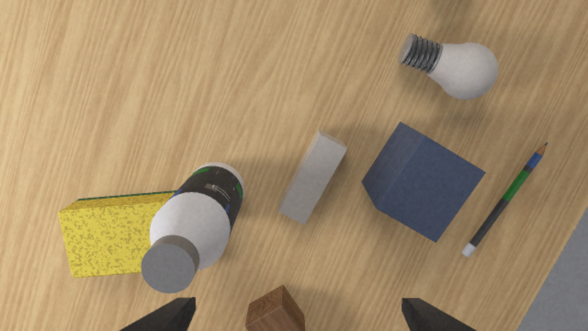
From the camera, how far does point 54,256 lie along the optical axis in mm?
410

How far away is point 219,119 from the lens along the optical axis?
380 mm

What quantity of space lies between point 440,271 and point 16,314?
1.346ft

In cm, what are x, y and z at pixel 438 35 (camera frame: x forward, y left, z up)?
(36.4, -12.0, 10.8)

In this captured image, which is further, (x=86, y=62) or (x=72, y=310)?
(x=72, y=310)

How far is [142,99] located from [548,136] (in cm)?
35.5

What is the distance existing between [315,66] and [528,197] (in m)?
0.23

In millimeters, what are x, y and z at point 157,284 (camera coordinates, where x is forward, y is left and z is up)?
(245, 76, -67)

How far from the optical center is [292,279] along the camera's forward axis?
415mm

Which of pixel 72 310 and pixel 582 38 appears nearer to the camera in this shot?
pixel 582 38

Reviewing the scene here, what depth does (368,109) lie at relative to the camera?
14.88 inches

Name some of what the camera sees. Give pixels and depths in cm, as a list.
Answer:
- sponge (109, 233): 36.6 cm
- pencil (503, 201): 38.9 cm
- bulb (452, 65): 33.2 cm
- bottle (193, 227): 26.5 cm
- block (311, 176): 36.1 cm

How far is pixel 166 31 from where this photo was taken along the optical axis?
364mm

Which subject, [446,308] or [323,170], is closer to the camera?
[323,170]

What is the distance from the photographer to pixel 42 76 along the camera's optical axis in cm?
37.2

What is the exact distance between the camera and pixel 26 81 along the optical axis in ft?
1.22

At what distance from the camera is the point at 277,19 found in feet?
1.19

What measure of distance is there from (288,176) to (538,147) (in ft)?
0.73
